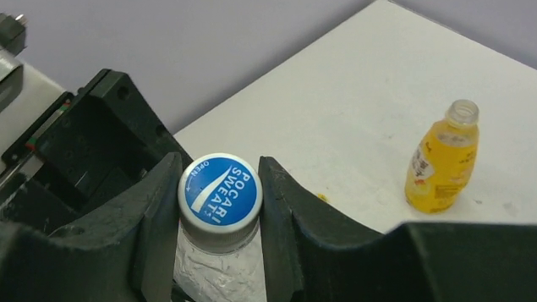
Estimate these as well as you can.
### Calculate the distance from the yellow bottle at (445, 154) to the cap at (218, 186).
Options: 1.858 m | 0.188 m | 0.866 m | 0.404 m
0.404 m

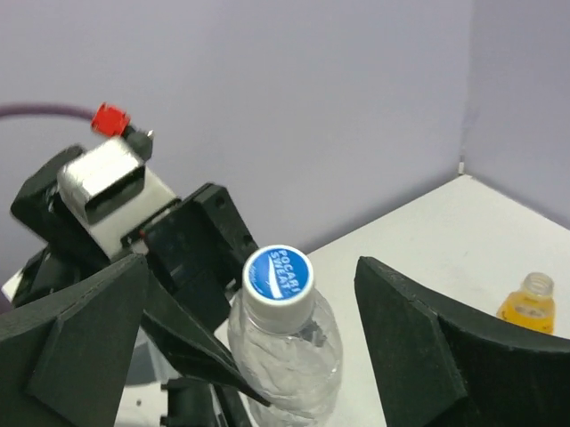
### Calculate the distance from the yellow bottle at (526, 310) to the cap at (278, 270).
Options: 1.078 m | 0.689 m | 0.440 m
0.440 m

